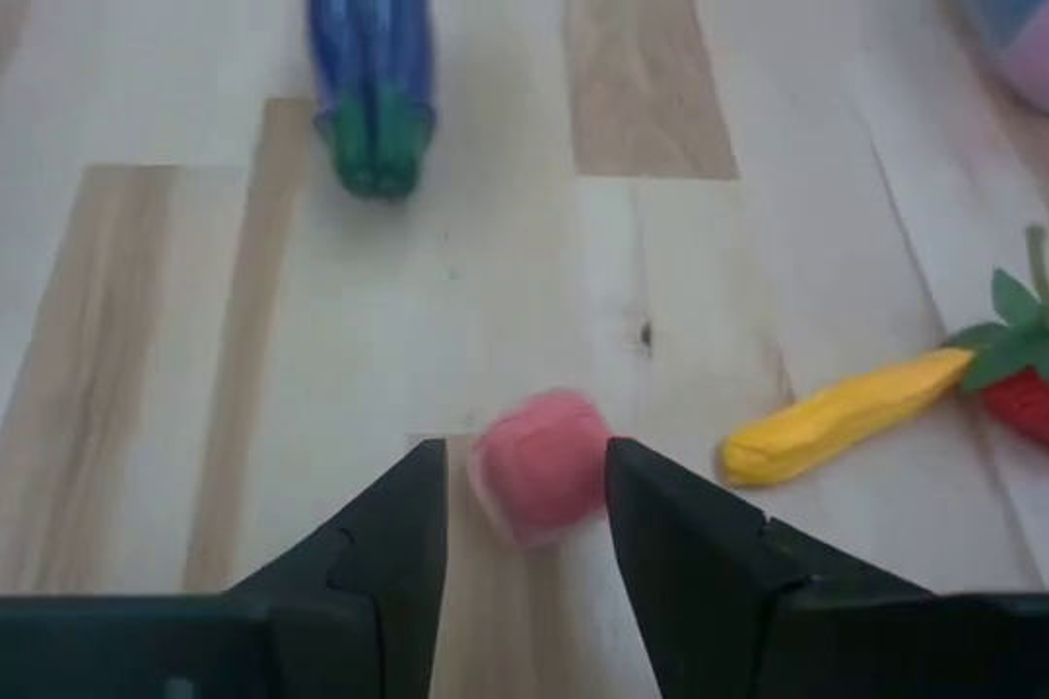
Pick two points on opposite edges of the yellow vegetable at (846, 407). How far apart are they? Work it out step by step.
Physical size ≈ 1.3 cm
Opposite edges: (836, 384), (861, 439)
Apparent size = √((861 − 836)² + (439 − 384)²) = 60 px
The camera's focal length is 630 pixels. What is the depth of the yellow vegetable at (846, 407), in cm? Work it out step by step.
Depth = focal length × physical size / apparent size = 630 × 1.3 / 60 = 13.7 cm
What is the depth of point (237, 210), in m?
0.16
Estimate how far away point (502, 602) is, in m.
0.12
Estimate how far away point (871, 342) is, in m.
0.15
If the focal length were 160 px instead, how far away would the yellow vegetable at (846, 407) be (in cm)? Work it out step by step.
Depth = focal length × physical size / apparent size = 160 × 1.3 / 60 = 3.5 cm
